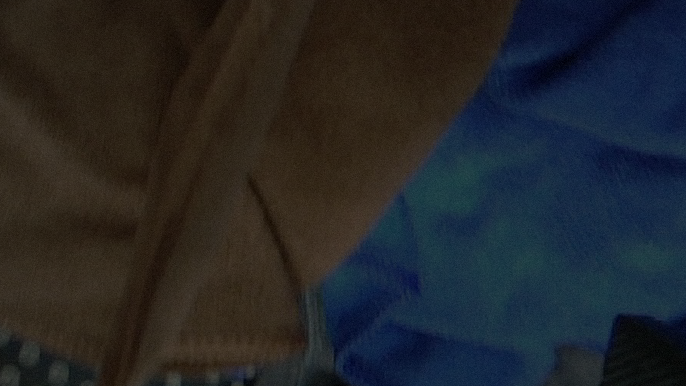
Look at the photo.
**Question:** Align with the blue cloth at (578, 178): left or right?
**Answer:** Right

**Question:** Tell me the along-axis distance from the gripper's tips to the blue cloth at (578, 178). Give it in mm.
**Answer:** Around 52 millimetres

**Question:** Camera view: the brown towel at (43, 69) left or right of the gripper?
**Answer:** Left

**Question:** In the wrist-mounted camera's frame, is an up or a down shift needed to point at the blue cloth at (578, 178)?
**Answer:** Up

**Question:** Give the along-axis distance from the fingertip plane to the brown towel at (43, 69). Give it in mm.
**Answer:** Around 74 millimetres

